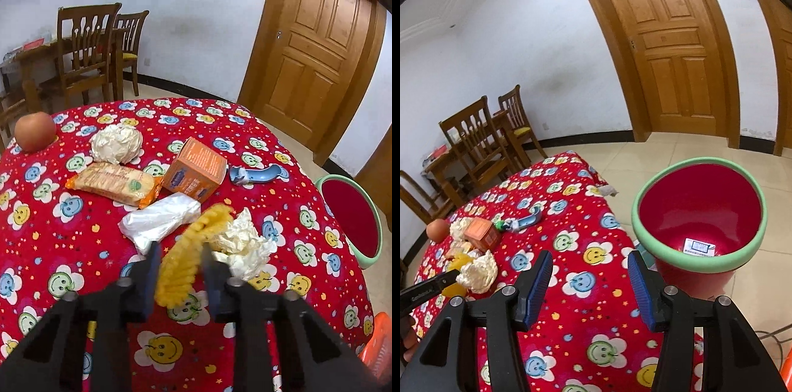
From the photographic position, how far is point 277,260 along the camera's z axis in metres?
0.173

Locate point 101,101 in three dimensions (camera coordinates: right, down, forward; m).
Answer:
(-0.900, -0.933, 1.459)

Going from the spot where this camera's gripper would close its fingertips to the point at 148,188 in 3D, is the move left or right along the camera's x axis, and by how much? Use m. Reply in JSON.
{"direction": "left", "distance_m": 0.037}

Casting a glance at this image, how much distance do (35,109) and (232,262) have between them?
1233 mm

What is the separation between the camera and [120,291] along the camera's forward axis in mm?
66

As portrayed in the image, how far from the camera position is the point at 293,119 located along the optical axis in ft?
4.976

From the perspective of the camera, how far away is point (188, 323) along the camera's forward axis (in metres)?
0.122

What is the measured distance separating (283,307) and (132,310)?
0.063 meters

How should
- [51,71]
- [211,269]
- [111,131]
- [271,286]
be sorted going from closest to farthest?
[211,269], [271,286], [111,131], [51,71]

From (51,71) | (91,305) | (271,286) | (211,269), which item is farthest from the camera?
(51,71)

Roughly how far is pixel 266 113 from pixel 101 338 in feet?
6.424

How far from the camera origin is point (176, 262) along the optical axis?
11.3 cm

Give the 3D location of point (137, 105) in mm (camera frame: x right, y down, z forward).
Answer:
(-115, -183, 330)

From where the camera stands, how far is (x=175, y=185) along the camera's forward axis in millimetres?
186

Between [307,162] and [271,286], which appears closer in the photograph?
[271,286]

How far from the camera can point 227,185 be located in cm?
22.7

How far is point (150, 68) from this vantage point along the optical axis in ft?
5.530

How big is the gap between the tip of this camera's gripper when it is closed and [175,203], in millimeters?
47

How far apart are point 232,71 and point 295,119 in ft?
2.451

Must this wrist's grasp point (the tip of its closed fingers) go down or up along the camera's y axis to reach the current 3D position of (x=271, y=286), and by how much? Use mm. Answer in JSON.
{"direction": "down", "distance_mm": 48}

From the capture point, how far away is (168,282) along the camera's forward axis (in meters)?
0.110

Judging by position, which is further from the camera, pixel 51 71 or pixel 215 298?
pixel 51 71

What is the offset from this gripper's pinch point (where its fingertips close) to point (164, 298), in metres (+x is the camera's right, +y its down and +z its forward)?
(-0.011, 0.031, -0.021)

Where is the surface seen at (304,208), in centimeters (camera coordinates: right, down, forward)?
(15.1, 1.7, 22.8)

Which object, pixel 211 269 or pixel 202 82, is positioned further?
pixel 202 82

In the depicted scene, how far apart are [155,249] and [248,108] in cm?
184.9

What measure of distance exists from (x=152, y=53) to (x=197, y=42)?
0.563 meters
